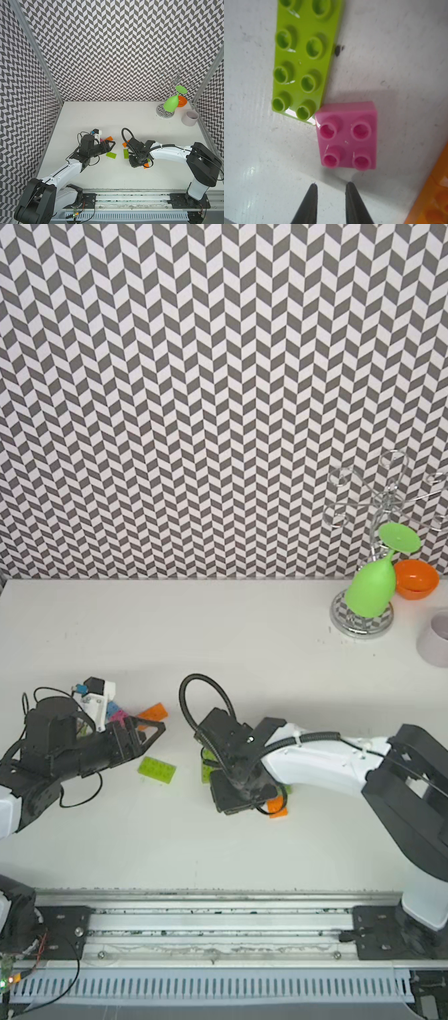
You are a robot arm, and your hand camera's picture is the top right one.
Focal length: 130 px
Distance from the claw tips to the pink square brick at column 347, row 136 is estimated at 0.047 meters.
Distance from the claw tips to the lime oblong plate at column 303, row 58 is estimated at 0.085 meters.
